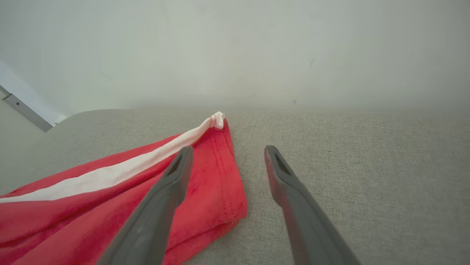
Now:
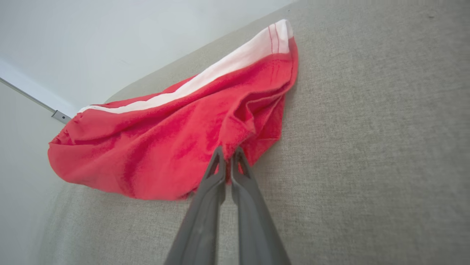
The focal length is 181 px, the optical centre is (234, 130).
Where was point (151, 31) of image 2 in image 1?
[139, 53]
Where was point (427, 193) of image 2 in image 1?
out of view
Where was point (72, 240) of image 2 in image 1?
out of view
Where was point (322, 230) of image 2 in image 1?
out of view
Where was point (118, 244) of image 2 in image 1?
out of view
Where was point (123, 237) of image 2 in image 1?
out of view
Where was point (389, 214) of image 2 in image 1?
out of view
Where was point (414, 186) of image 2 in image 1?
out of view
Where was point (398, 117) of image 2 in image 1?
out of view
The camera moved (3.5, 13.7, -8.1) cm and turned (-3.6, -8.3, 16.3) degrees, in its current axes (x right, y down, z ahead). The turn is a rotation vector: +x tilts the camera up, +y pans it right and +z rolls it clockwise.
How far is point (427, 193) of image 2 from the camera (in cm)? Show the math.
In image 1: out of view, so can't triangulate
Depth ~ 7.5 cm
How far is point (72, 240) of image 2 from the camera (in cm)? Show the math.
In image 1: out of view, so can't triangulate
Depth ~ 17.5 cm
